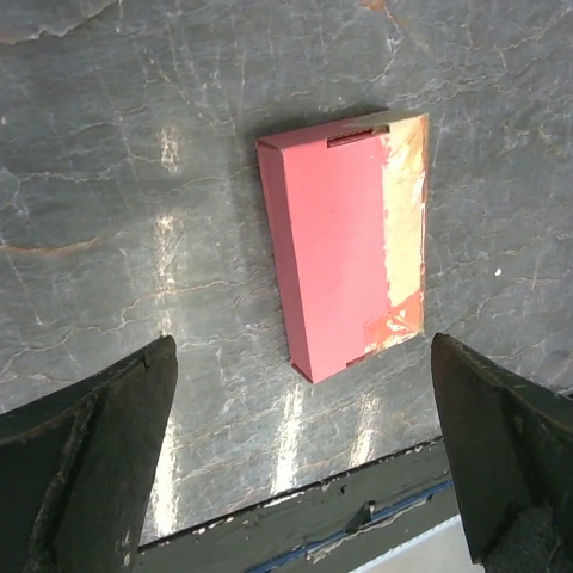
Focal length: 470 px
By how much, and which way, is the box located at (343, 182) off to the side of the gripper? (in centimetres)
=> right 1.8 cm
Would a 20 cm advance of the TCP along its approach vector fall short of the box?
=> no
